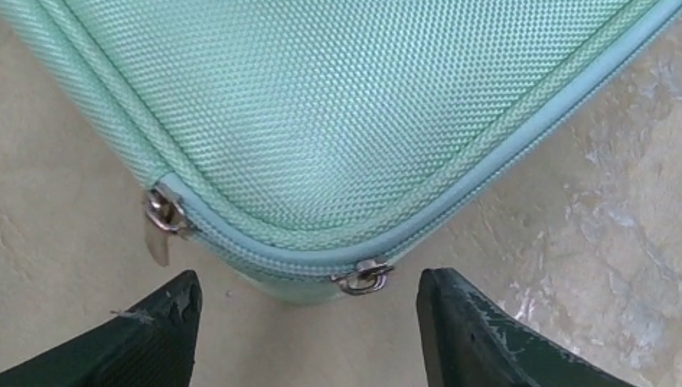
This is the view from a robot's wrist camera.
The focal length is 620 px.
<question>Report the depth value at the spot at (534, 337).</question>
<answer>10.3 centimeters</answer>
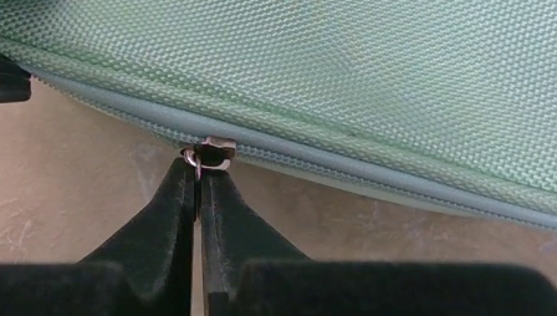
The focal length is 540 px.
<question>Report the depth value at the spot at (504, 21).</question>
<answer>13.5 centimeters</answer>
